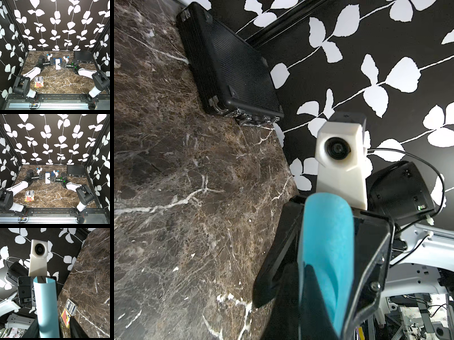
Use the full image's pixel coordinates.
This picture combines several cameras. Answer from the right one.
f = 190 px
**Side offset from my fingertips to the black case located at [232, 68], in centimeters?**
Just about 15.6cm to the left.

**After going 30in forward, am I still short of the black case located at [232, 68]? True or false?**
false

